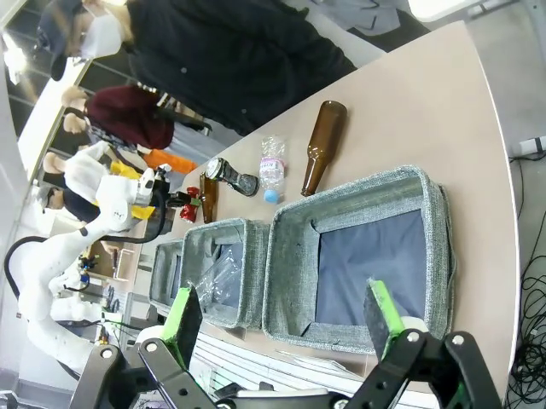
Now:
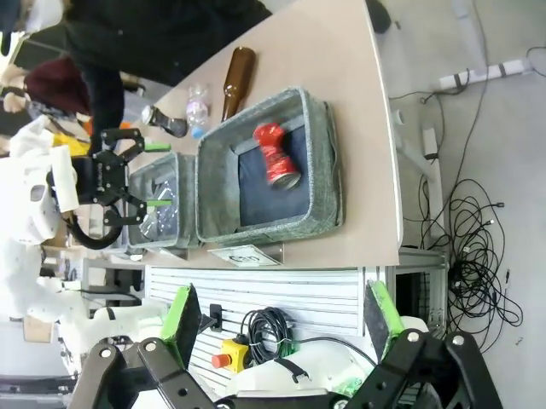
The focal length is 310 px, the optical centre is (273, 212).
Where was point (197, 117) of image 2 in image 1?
[272, 177]
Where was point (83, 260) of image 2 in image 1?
[127, 294]
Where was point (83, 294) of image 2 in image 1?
[123, 328]
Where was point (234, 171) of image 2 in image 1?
[313, 252]
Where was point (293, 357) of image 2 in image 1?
out of view
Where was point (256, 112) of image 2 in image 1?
[354, 190]
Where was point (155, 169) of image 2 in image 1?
[218, 229]
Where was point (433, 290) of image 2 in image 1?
hidden
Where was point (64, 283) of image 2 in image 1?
[104, 313]
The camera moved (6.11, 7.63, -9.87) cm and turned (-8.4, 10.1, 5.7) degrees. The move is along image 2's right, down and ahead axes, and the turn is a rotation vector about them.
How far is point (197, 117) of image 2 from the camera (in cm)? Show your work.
In image 1: (272, 177)
Lens distortion: too large to triangulate
Depth by eye ≈ 75.6 cm
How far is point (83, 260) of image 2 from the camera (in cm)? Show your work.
In image 1: (127, 294)
Lens distortion: too large to triangulate
Depth by eye ≈ 210.7 cm
